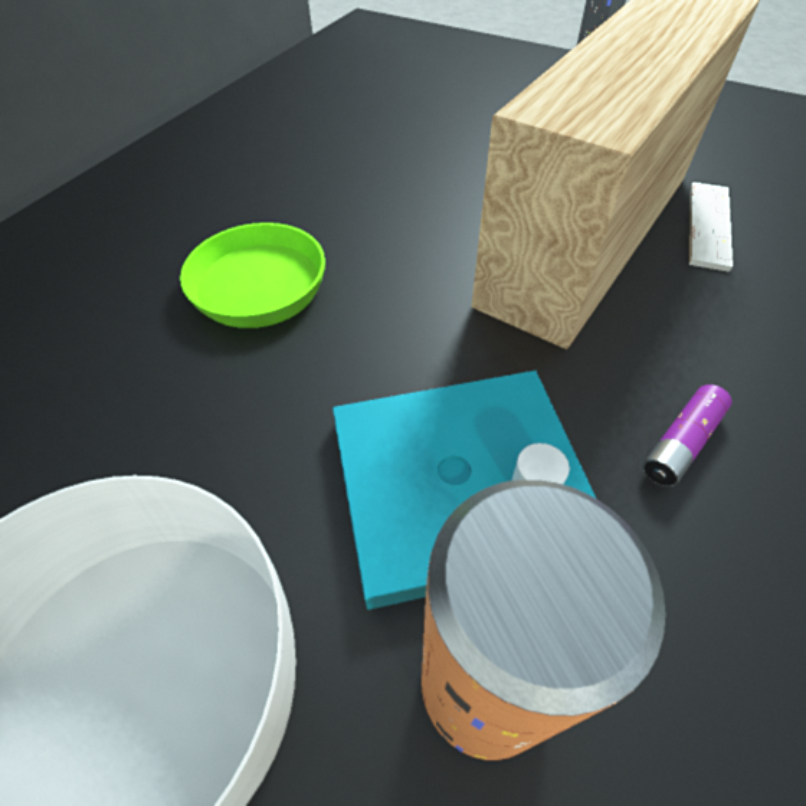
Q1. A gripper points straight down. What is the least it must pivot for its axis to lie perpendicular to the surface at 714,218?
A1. about 0°

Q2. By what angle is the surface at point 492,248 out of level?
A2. about 90°

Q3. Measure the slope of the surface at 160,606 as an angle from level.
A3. about 0°

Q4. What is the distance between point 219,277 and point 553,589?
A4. about 13.2 inches

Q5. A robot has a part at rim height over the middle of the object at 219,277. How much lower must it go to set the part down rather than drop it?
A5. about 0.6 inches

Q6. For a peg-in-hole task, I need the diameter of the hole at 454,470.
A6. about 0.7 inches

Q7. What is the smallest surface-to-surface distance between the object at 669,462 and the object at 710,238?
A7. about 4.9 inches

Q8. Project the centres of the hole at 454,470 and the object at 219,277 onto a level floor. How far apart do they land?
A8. about 8.0 inches

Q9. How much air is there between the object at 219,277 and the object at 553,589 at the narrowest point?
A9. about 8.4 inches

